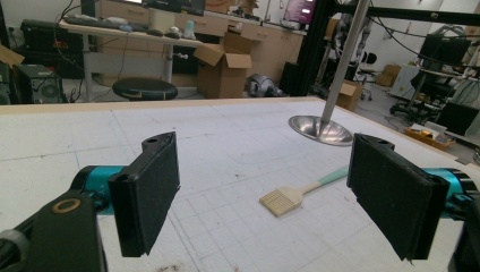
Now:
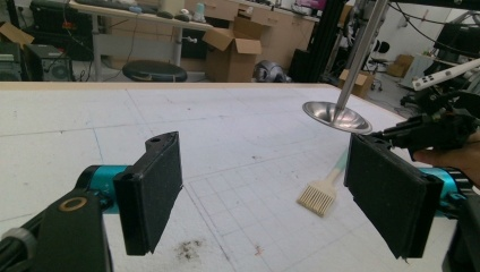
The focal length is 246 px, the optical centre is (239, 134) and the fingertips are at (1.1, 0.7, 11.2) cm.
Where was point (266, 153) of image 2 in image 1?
[250, 171]
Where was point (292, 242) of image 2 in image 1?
[272, 262]
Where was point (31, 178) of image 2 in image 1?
[5, 207]
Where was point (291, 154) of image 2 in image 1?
[275, 171]
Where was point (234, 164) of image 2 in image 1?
[217, 184]
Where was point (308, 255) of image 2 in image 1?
out of view
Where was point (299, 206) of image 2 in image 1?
[280, 225]
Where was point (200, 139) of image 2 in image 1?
[184, 159]
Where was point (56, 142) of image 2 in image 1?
[35, 167]
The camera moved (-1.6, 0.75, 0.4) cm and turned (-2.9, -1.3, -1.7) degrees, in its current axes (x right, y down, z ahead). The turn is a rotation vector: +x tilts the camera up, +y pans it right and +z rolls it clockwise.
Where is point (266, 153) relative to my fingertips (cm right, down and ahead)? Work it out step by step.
In image 1: (250, 171)
Lens distortion: small, but the parallax is too slight for a reliable depth
Depth by eye ≈ 33.2 cm
Right of the camera = (x − centre x) × depth / focal length = (266 − 239) × 33.2 / 246 = 3.6 cm
Down from the camera = (y − centre y) × depth / focal length = (153 − 134) × 33.2 / 246 = 2.6 cm
From the fingertips = (right, down, depth) − fingertips = (3.6, 2.6, 33.2) − (1.1, 0.7, 11.2) = (2.5, 1.9, 22.0) cm
Is that point where the fingertips would close? no
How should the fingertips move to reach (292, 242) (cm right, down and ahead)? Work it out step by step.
In image 1: (272, 262)
Lens distortion: small
Corrected for the turn = (272, 262) rotated by (2.9, 1.3, 1.7) degrees = (273, 248)
Disparity in x = 273 − 292 = -19 px
Pixels from centre = 273 − 239 = 34 px
Depth = (focal length × move right − pixels from centre × move ahead) / disparity = (246 × (-1.6) − 34 × 0.4) / (-19) = (-393.6 − 13.6) / (-19) = -407.2 / (-19) = 21.4 cm
Right of the camera = (x − centre x) × depth / focal length = (292 − 239) × 21.4 / 246 = 4.6 cm
Down from the camera = (y − centre y) × depth / focal length = (242 − 134) × 21.4 / 246 = 9.4 cm
From the fingertips = (right, down, depth) − fingertips = (4.6, 9.4, 21.4) − (1.1, 0.7, 11.2) = (3.5, 8.7, 10.2) cm
Is that point where the fingertips would close? no
